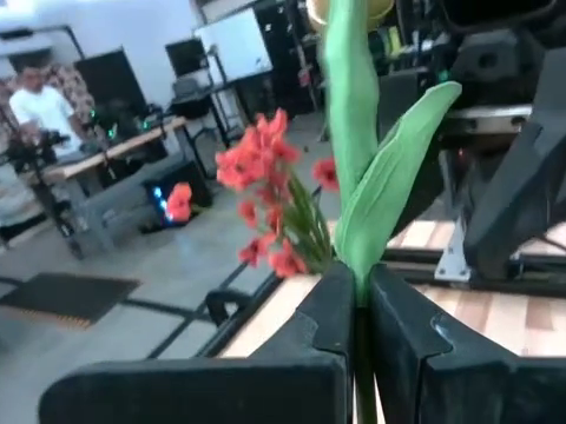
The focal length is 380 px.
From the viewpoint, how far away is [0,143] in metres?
3.979

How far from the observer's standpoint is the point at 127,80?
12.819 ft

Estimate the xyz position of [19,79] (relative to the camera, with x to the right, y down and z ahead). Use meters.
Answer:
(-2.307, -1.170, 3.621)

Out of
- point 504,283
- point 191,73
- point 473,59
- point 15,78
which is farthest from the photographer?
point 191,73

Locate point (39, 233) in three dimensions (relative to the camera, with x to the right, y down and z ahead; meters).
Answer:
(-2.885, 0.262, 4.860)

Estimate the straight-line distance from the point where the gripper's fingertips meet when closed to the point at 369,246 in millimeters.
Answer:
12

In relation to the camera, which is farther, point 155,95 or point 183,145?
point 155,95

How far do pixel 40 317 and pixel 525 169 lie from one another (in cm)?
351.7

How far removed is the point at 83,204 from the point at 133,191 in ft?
1.486

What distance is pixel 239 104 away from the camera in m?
5.198

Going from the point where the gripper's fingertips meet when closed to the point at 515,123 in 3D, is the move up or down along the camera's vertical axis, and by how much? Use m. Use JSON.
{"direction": "up", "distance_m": 0.060}

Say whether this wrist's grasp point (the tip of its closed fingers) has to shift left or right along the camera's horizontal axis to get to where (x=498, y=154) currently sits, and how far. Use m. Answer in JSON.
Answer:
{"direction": "right", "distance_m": 0.082}

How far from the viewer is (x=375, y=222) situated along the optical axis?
105 mm

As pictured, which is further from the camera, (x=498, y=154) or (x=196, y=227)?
(x=196, y=227)

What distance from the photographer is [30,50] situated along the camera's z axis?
12.734 feet

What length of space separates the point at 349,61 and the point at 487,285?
0.506 meters

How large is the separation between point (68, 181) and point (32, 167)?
0.496 m

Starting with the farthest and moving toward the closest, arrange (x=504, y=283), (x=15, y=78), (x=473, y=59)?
(x=15, y=78), (x=504, y=283), (x=473, y=59)

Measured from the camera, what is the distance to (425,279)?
1.858 feet

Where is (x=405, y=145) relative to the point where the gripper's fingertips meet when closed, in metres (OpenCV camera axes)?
(0.014, -0.040, 0.002)

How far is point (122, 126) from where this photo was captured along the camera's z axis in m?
3.773

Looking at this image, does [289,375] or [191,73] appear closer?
[289,375]

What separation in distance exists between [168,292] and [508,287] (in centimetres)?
251.2

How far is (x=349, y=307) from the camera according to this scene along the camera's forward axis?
76 mm

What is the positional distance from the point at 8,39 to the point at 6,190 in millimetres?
1413

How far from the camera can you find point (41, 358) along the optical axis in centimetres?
245.0

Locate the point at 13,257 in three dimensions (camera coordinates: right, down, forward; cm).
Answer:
(-291.5, 49.7, 445.9)
